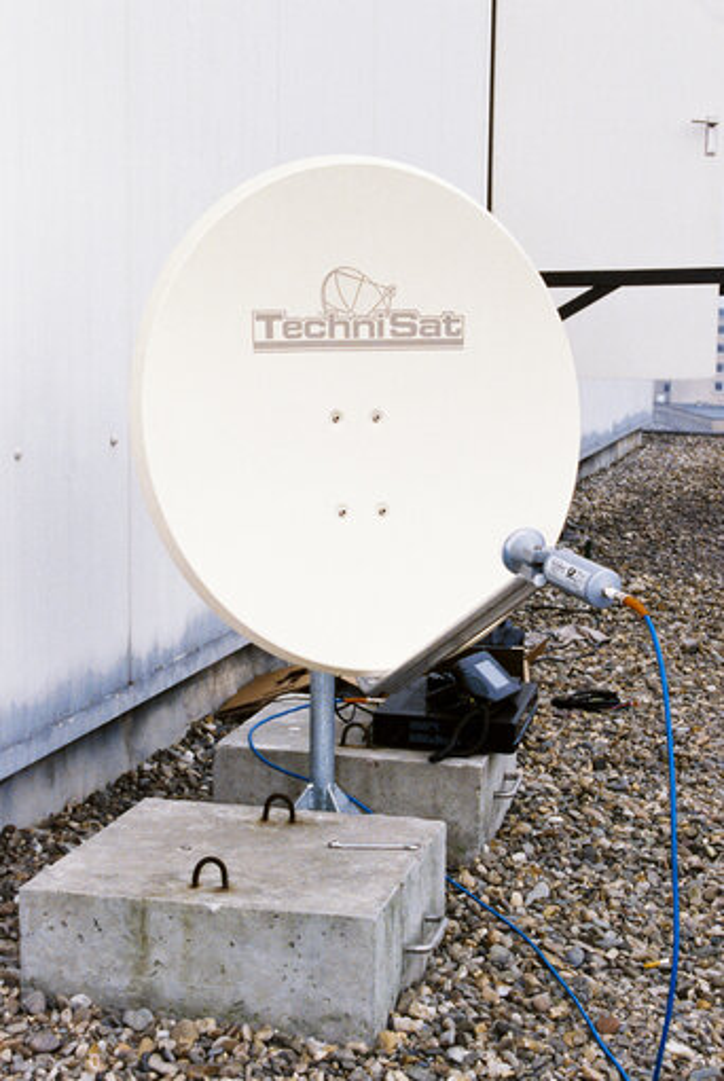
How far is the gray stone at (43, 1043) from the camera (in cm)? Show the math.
Edges: (29, 1041), (61, 1041)
Real size ≈ 5.9 cm
Size in pixels = 61 − 29 = 32 px
Focal length ≈ 1410 px
Depth = focal length × real size / size in pixels = 1410 × 5.9 / 32 = 260.0 cm
